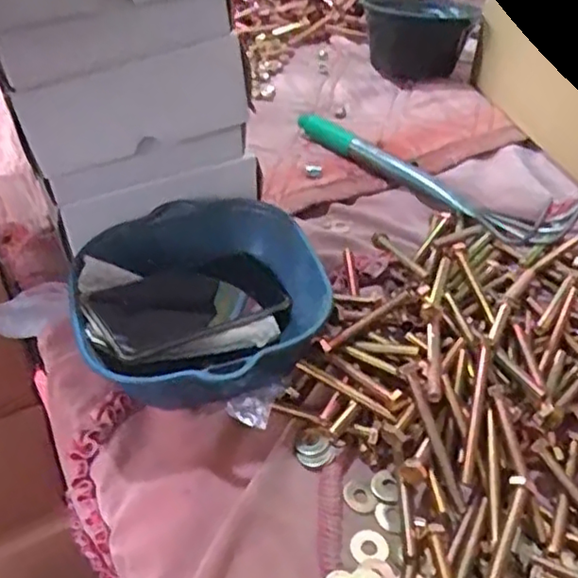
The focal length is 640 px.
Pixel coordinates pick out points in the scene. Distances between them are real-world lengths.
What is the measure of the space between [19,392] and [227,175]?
0.898ft

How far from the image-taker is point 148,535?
0.420 m

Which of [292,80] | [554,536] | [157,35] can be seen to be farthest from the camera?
[292,80]

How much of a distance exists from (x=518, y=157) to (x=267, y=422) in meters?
0.480

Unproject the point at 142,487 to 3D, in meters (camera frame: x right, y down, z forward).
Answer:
(-0.103, 0.140, 0.443)

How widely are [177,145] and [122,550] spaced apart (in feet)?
1.009

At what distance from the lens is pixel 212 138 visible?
53.5cm

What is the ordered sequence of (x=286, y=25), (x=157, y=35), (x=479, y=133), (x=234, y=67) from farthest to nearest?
(x=286, y=25) > (x=479, y=133) > (x=234, y=67) > (x=157, y=35)

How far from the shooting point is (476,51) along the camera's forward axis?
2.831ft

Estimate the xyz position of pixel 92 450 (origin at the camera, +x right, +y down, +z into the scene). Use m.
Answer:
(-0.146, 0.120, 0.468)

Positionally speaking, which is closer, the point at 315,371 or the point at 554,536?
the point at 554,536

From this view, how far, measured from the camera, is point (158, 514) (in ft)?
1.396

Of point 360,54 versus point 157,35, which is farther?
point 360,54

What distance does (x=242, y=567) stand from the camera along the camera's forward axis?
405 millimetres

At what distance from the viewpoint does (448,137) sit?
78.6cm

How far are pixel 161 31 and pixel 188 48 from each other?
25mm

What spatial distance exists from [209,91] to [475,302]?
0.929ft

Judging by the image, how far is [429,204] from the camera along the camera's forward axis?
0.690m

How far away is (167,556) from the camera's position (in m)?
0.410

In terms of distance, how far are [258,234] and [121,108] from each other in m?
0.149

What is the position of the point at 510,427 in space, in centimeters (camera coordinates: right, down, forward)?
(15.6, 9.8, 45.1)

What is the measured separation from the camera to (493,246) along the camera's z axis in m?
0.632
